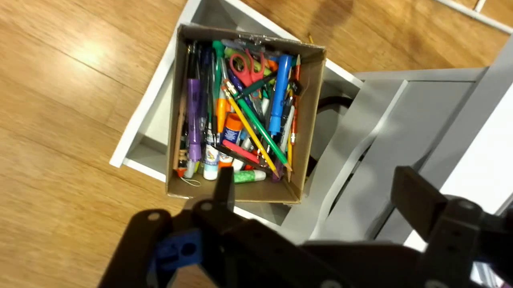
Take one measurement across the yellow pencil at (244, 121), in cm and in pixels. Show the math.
True size ≈ 17.8 cm
Opposite edges: (222, 86), (279, 177)
Size in pixels = √((279 - 222)² + (177 - 86)²) = 107 px
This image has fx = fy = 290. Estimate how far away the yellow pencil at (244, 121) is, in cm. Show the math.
Distance from the camera = focal length · true size / size in pixels = 290 · 17.8 / 107 = 48.2 cm
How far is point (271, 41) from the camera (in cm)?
39.6
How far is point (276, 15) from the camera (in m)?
0.91
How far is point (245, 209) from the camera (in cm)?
54.9
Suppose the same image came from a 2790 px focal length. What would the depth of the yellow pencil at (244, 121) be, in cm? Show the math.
Distance from the camera = focal length · true size / size in pixels = 2790 · 17.8 / 107 = 464.1 cm
